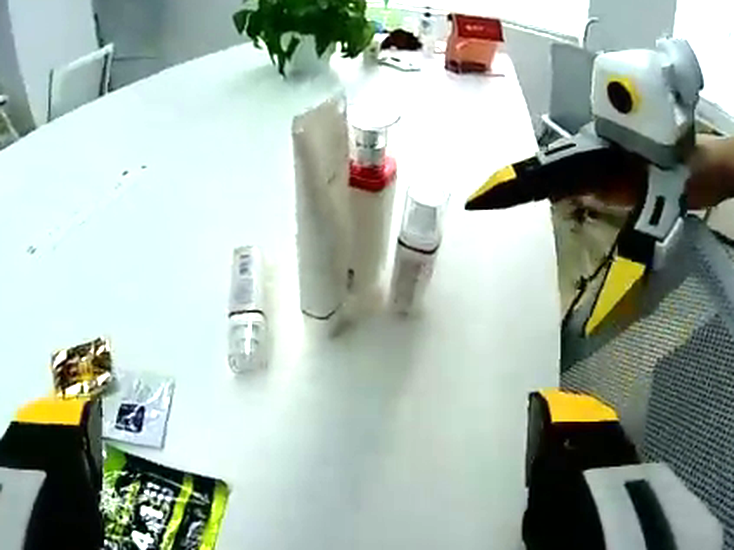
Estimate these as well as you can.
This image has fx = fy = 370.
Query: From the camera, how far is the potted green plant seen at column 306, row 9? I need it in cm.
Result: Roughly 70.3 centimetres.
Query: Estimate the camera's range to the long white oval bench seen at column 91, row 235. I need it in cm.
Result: It's roughly 36.2 centimetres from the lens.
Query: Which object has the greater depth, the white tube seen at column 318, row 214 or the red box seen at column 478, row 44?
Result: Farther: the red box
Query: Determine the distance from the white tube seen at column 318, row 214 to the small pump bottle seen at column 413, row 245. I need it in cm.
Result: They're about 8.3 centimetres apart.
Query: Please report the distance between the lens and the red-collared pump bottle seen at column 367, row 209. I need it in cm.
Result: About 25.5 centimetres.
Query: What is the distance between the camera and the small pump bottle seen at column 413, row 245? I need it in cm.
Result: 26.0 centimetres from the camera.
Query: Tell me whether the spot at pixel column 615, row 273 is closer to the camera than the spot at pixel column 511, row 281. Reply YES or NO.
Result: YES.
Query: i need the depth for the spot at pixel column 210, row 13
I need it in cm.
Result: It's 208.5 centimetres away.
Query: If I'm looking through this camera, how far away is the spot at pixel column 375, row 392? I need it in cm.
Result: Maybe 26.9 centimetres.
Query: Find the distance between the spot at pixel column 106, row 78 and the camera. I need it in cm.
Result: The depth is 101.4 centimetres.
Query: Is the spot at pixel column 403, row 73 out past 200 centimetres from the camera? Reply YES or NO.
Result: NO.
